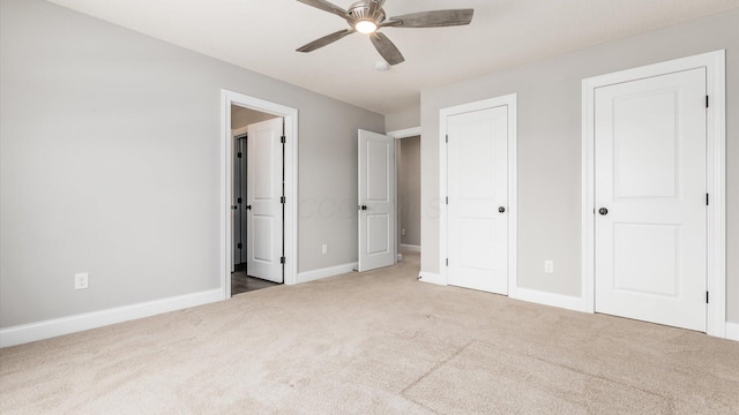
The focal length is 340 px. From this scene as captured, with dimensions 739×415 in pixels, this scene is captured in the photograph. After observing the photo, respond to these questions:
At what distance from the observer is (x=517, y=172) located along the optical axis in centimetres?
353

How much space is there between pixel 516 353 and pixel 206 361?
196 centimetres

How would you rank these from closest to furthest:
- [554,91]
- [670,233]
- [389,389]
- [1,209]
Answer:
[389,389]
[1,209]
[670,233]
[554,91]

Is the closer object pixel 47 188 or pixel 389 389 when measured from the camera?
pixel 389 389

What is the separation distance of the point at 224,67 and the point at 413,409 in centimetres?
345

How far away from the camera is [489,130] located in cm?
374

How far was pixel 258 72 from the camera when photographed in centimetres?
372

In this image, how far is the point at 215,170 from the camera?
337cm

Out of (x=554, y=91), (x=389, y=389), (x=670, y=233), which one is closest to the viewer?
(x=389, y=389)

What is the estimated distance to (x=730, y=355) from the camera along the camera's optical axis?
2186mm

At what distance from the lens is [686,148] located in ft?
8.69

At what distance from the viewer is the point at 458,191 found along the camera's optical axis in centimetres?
398

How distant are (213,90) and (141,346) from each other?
2.36 meters

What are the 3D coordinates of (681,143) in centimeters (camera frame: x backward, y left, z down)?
(-267, -245, -50)

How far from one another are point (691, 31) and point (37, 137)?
4942 mm

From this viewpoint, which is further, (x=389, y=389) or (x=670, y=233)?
(x=670, y=233)

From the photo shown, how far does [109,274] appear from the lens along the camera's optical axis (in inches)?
108

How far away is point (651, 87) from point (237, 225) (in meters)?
5.30

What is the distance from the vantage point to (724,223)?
2512mm

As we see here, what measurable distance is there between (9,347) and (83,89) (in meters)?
1.89

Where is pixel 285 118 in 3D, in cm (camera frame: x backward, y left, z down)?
(-414, 102, -109)

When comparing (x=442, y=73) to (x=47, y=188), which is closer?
(x=47, y=188)

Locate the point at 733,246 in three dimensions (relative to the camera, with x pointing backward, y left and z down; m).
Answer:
(-2.49, -2.67, 0.28)
